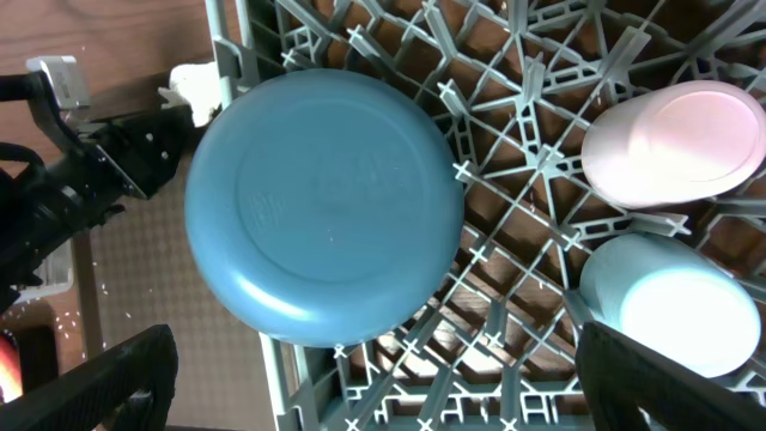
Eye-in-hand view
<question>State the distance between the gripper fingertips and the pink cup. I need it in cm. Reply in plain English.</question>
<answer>Straight-line range from the fingertips to the pink cup: 18.7 cm.</answer>
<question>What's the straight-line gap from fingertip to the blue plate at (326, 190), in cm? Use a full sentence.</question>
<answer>Right now, the blue plate is 16.1 cm from the gripper tips.</answer>
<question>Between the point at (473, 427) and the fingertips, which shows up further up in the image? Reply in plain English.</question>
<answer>The fingertips are further up in the image.</answer>
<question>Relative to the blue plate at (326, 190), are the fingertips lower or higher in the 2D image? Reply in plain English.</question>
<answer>In the 2D image, the fingertips appear lower than the blue plate at (326, 190).</answer>
